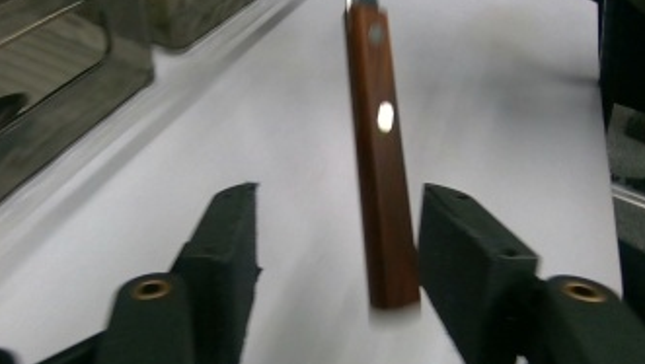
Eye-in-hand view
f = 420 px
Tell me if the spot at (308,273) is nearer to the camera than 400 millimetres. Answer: Yes.
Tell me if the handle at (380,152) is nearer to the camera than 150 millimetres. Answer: Yes.
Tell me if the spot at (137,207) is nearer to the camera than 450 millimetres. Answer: Yes.
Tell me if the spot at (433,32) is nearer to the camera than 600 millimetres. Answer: Yes.
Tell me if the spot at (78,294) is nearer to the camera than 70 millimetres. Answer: No.
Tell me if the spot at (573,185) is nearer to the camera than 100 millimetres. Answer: No.
